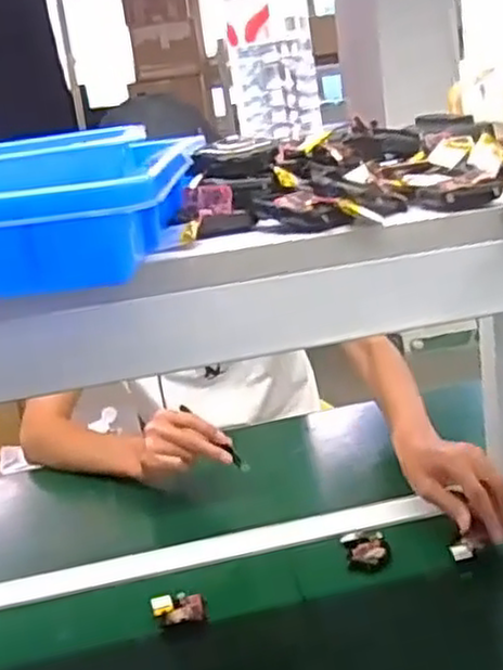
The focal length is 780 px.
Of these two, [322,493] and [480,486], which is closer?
[480,486]

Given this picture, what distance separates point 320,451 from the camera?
4.359ft

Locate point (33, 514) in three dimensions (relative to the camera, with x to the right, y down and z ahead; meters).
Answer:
(-0.289, 0.237, 1.046)

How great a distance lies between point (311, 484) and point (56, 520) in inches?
17.63

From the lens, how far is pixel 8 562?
101.1 centimetres

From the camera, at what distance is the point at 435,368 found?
1.452 meters

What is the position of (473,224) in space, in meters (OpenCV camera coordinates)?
(0.110, -0.055, 0.382)

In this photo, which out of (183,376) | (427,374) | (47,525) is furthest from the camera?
(427,374)

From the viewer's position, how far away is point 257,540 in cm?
85.4

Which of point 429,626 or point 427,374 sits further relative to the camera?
point 427,374

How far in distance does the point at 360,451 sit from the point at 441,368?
0.263m

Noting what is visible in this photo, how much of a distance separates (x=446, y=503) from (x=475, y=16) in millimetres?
499

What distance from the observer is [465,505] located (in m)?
0.801

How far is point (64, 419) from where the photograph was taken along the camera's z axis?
1147 millimetres

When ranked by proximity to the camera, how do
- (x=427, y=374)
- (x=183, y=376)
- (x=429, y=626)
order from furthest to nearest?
(x=427, y=374), (x=183, y=376), (x=429, y=626)

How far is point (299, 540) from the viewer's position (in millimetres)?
841

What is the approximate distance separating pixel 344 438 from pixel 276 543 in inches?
19.15

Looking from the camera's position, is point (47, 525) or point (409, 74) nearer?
point (47, 525)

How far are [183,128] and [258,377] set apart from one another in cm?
41.0

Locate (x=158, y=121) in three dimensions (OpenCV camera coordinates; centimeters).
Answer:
(-12.2, -28.0, 100.7)

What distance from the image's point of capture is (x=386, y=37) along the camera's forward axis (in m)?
2.564

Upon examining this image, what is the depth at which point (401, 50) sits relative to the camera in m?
2.558

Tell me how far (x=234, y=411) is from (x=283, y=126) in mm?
690
